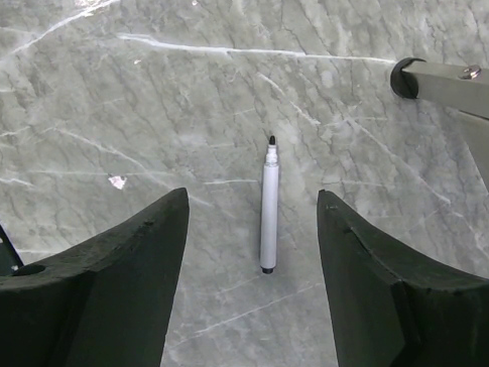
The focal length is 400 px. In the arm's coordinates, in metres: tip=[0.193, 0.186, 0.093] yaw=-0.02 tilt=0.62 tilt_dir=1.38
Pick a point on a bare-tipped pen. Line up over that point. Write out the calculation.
Bare-tipped pen: pixel (268, 203)
Spot straight below the gripper: (239, 144)
Offset right in the image ≈ 0.017 m
Offset up in the image ≈ -0.037 m
Image right, in the arm's axes = (cos(yaw), sin(yaw)) = (cos(-0.02), sin(-0.02)) = (1.000, -0.020)
Image up, in the arm's axes = (-sin(yaw), cos(yaw)) = (0.020, 1.000)
Move = offset right × image right + offset up × image up = 0.017 × (1.000, -0.020) + (-0.037) × (0.020, 1.000) = (0.016, -0.037) m
Target = tip + move = (0.193, 0.186) + (0.016, -0.037) = (0.209, 0.149) m
Distance to move = √(0.016² + (-0.037)²) = 0.040 m
Lined up before moving (within 0.02 m)? 0.040 ≥ 0.02, so no
